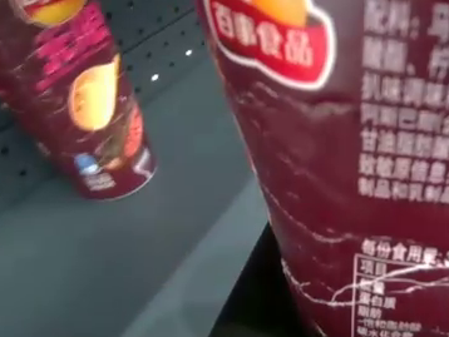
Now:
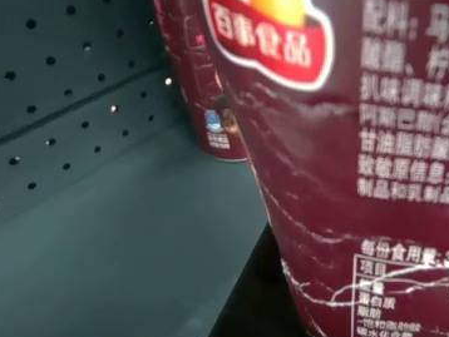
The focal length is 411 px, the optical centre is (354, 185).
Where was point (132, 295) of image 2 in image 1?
out of view
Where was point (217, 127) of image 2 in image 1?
[94, 168]
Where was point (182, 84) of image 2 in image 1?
[37, 137]
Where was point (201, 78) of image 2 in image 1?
[58, 125]
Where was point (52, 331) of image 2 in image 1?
out of view
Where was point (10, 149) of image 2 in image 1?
out of view
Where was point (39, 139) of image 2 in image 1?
out of view
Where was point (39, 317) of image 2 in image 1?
out of view
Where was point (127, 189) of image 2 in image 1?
[3, 258]
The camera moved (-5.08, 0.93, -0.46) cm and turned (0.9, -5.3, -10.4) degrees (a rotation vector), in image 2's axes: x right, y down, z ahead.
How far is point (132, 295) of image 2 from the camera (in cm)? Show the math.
In image 1: out of view, so can't triangulate
Estimated depth ≈ 24.8 cm
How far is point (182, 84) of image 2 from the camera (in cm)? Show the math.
In image 1: (37, 137)
Lens distortion: too large to triangulate
Estimated depth ≈ 29.3 cm
